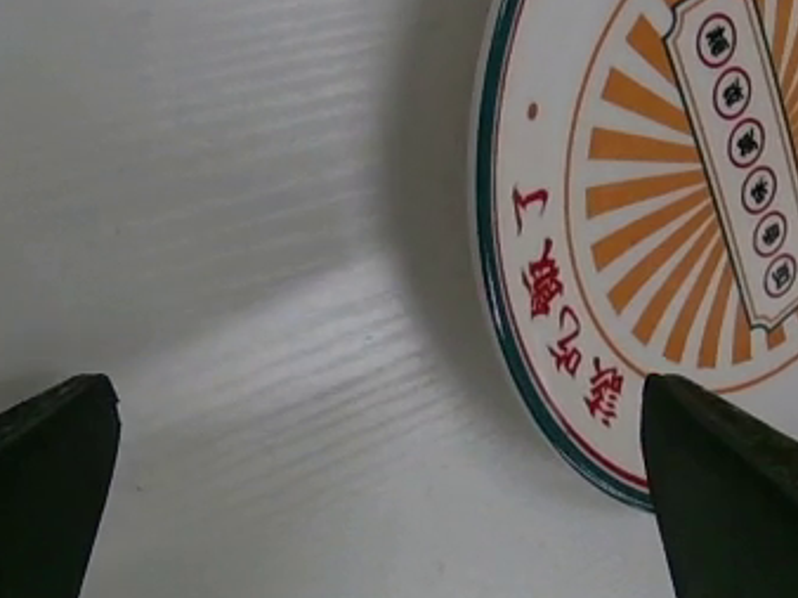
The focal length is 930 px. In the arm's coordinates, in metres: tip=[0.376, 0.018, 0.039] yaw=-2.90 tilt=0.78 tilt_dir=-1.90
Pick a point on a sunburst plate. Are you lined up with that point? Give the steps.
Sunburst plate: at (770, 105)
Where the gripper would land if it went straight down: (307, 347)
Gap right in the picture ≈ 0.113 m
Gap up in the picture ≈ 0.041 m
Picture right, in the arm's axes = (cos(yaw), sin(yaw)) = (cos(-2.90), sin(-2.90)) = (-0.971, -0.239)
Picture up, in the arm's axes = (-sin(yaw), cos(yaw)) = (0.239, -0.971)
Move = gap right × picture right + gap up × picture up = 0.113 × (-0.971, -0.239) + 0.041 × (0.239, -0.971) = (-0.100, -0.067) m
Goal = tip + move = (0.376, 0.018) + (-0.100, -0.067) = (0.276, -0.049) m
Distance to move = √((-0.100)² + (-0.067)²) = 0.120 m
Lined up (within 0.02 m)? 0.120 ≥ 0.02, so no
